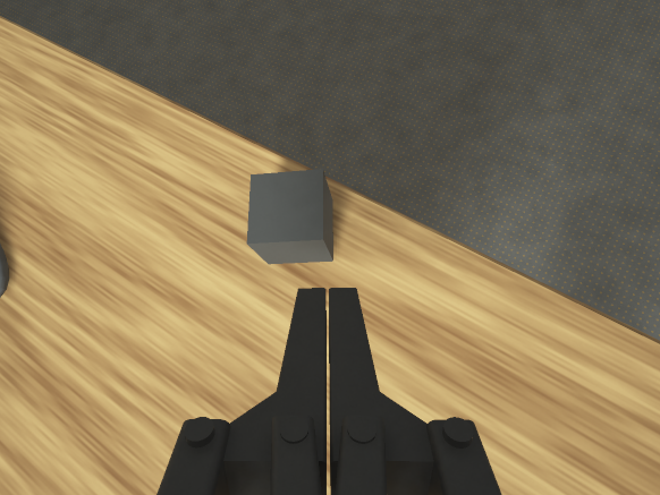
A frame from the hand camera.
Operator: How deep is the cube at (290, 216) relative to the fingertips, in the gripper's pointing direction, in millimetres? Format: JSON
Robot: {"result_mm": 45}
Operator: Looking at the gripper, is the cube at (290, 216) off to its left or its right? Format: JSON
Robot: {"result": "left"}
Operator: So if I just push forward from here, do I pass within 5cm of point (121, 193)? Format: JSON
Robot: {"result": false}
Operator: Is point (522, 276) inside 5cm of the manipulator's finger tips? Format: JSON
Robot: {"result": false}
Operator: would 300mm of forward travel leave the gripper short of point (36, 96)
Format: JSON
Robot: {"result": false}
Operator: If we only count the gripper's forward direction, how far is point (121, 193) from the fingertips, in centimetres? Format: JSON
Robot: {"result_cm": 9.3}
